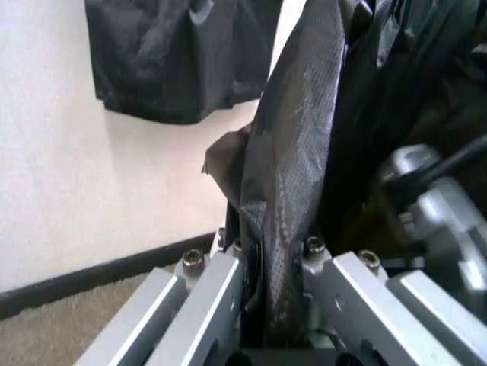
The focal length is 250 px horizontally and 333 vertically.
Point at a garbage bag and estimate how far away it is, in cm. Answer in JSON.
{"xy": [173, 61], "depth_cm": 28.8}
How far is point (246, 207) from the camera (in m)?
0.104
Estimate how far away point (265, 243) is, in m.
0.095
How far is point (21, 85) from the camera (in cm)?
31.0
